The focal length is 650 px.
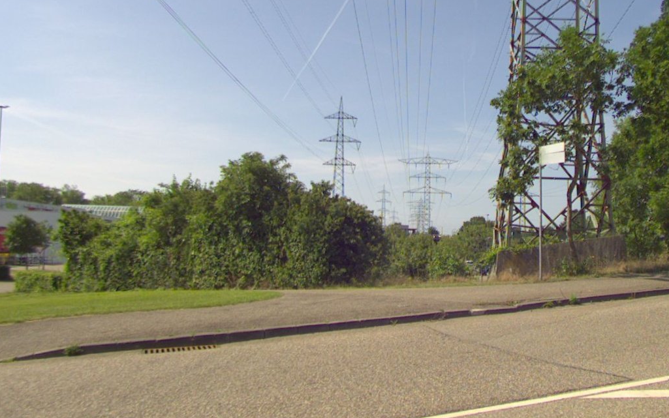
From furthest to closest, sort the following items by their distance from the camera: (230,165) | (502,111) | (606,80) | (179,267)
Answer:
(179,267) > (230,165) > (502,111) > (606,80)

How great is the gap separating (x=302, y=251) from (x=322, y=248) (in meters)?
0.80

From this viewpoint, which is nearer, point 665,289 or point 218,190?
point 665,289

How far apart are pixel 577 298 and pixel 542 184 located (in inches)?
172

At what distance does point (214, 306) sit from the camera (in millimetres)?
12863

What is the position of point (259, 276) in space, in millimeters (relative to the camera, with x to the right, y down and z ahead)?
(-2516, 2238, 22353)

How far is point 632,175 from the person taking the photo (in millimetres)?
26825

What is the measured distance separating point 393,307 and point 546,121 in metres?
9.21

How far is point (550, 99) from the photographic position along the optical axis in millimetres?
18032

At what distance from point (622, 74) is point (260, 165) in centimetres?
1173

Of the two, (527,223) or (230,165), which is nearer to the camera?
(527,223)

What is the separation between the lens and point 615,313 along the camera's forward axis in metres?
10.2

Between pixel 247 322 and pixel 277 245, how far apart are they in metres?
11.2

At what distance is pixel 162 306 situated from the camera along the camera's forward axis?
13.0 meters

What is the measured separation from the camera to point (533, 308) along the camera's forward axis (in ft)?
36.9

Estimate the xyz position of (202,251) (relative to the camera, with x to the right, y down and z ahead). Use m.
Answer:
(-4.87, 1.53, 24.65)

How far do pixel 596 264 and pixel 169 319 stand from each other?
13.2 meters

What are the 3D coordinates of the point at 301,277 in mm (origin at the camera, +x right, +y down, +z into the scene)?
(-980, 2058, 20335)

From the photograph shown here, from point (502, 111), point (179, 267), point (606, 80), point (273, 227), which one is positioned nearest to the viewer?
point (606, 80)

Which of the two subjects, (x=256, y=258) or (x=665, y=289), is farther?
(x=256, y=258)

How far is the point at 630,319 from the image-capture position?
31.6ft

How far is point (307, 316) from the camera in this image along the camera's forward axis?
10394mm

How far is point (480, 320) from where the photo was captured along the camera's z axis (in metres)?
10.1
